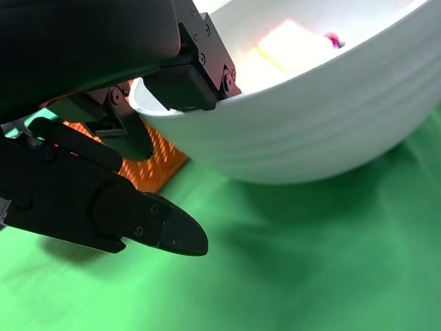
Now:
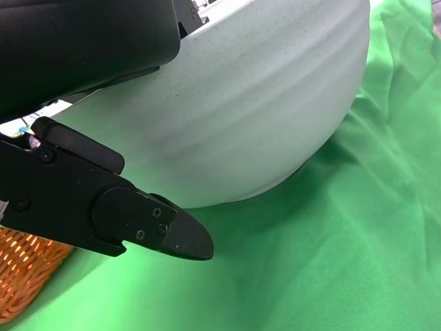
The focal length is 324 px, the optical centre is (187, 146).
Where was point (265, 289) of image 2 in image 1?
[305, 264]
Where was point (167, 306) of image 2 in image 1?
[226, 261]
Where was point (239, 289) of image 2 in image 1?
[285, 260]
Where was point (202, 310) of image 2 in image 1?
[253, 269]
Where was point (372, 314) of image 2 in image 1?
[387, 303]
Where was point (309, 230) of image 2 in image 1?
[353, 223]
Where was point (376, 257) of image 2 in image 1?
[404, 259]
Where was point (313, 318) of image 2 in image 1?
[338, 295]
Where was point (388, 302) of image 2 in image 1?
[402, 297]
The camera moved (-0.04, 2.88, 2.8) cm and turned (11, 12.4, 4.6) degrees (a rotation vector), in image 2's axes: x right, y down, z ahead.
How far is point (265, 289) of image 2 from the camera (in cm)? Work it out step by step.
In image 1: (305, 264)
Lens distortion: small
Without the rotation = (305, 264) rotated by (-11, -12.4, -4.6) degrees = (249, 323)
Shift in y = 323 - 289 = 34 px
Pixels from centre = 323 - 146 = 177 px
Depth = (focal length * move down - pixels from centre * move ahead) / shift = (324 * 2.88 - 177 * 2.8) / 34 = (933.12 - 495.6) / 34 = 437.52 / 34 = 12.9 cm
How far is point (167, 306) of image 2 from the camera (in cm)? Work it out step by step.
In image 1: (226, 261)
Lens distortion: small
Without the rotation = (226, 261) rotated by (-11, -12.4, -4.6) degrees = (168, 335)
Shift in y = 335 - 306 = 29 px
Pixels from centre = 335 - 146 = 189 px
Depth = (focal length * move down - pixels from centre * move ahead) / shift = (324 * 2.88 - 189 * 2.8) / 29 = (933.12 - 529.2) / 29 = 403.92 / 29 = 13.9 cm
